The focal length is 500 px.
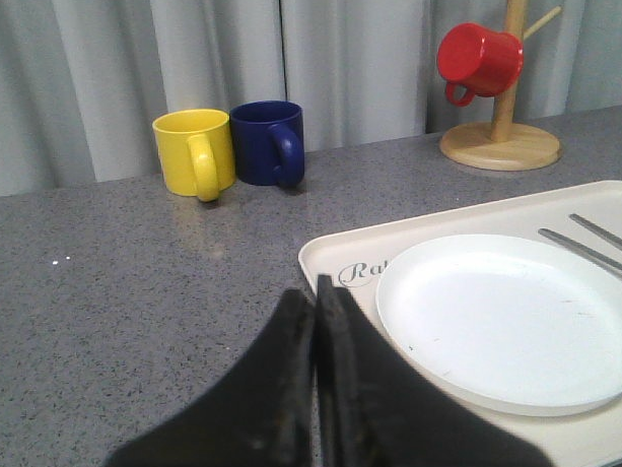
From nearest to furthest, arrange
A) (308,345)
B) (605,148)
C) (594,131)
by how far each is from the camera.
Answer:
(308,345), (605,148), (594,131)

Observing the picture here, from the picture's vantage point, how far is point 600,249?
44.5 centimetres

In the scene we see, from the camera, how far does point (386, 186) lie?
0.582 metres

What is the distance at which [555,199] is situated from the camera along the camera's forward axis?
518 millimetres

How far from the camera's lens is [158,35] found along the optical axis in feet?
1.877

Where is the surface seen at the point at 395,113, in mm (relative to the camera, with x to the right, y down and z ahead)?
(118, -169, 690)

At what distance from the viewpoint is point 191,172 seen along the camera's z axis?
0.565m

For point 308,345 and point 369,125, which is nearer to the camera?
point 308,345

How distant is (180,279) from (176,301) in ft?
0.097

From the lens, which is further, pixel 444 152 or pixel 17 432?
pixel 444 152

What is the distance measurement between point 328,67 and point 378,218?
9.74 inches

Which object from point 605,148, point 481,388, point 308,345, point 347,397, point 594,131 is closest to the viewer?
point 347,397

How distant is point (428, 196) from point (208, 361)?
1.021 ft

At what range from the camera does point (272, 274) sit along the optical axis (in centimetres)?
44.5

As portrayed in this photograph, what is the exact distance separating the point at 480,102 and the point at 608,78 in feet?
0.730

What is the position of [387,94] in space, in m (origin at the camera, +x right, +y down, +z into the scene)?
(0.104, -0.190, 0.674)

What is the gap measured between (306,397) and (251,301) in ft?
1.091

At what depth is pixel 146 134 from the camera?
0.641 metres

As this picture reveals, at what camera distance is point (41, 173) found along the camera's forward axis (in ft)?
2.086

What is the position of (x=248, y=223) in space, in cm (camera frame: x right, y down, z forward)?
(-6.6, -1.0, 52.5)

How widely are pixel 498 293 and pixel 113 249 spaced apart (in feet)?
1.180

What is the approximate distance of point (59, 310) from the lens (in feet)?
1.374

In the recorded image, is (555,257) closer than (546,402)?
No
